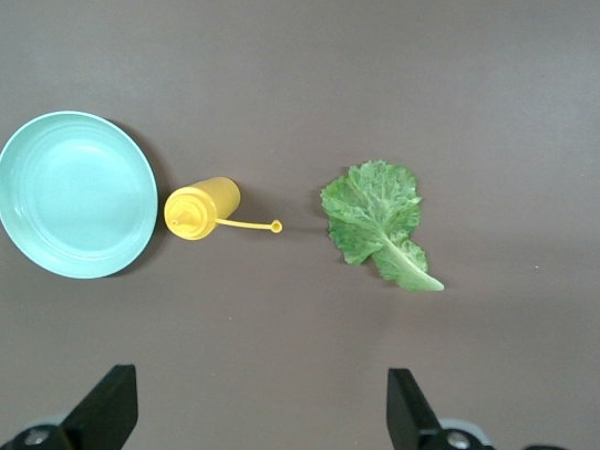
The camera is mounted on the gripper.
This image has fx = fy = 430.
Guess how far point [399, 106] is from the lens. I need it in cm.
It's about 48.8cm away.
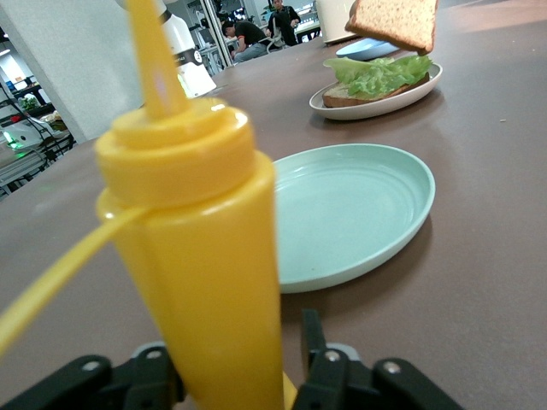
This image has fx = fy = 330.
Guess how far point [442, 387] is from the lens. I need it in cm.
It's about 15.0cm away.
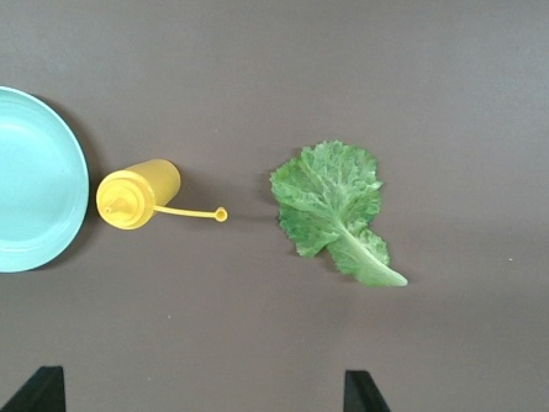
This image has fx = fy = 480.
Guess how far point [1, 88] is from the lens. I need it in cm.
It's about 46.6cm away.
